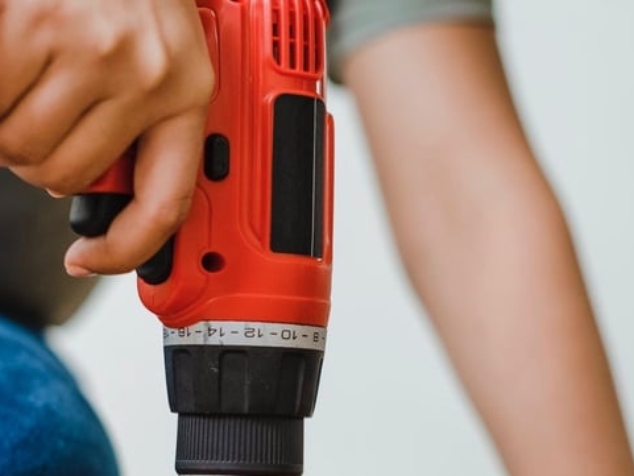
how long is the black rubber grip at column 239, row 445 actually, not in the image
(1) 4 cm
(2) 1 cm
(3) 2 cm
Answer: (1)
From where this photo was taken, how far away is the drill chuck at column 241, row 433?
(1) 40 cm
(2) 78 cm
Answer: (2)
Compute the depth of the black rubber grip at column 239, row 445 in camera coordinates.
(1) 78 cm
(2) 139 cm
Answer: (1)
